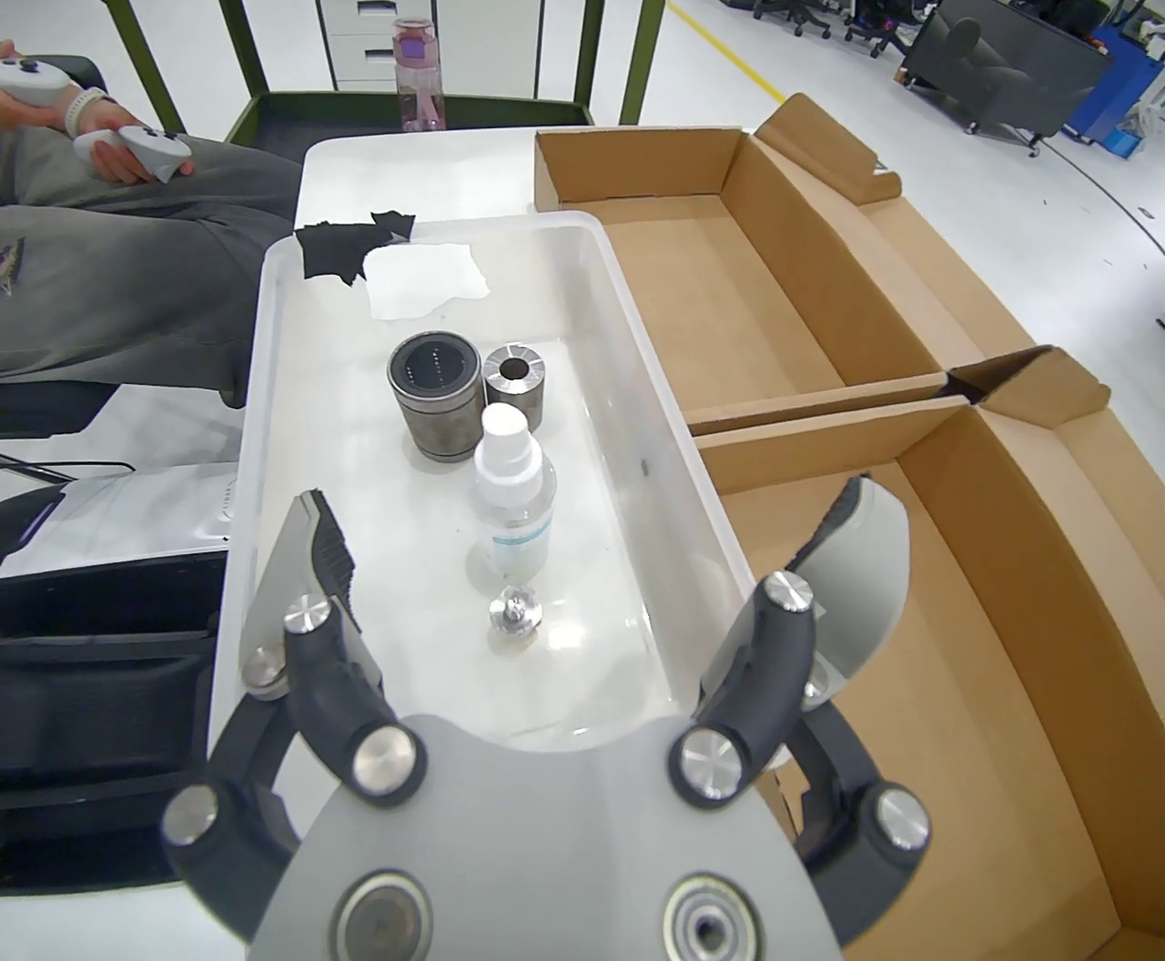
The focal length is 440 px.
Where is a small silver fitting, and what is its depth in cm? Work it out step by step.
Location: (514, 612)
Edges: (505, 632), (529, 588)
Size in the image = √((529 − 505)² + (632 − 588)²) = 50 px
True size ≈ 2.7 cm
Depth = focal length × true size ÷ size in the image = 440 × 2.7 ÷ 50 = 23.8 cm
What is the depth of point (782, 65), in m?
2.49
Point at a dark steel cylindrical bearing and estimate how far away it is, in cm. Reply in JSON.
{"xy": [432, 395], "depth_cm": 23.4}
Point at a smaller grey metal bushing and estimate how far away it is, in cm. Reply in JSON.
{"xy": [514, 384], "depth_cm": 26.4}
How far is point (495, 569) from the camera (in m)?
0.26
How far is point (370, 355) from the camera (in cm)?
32.1
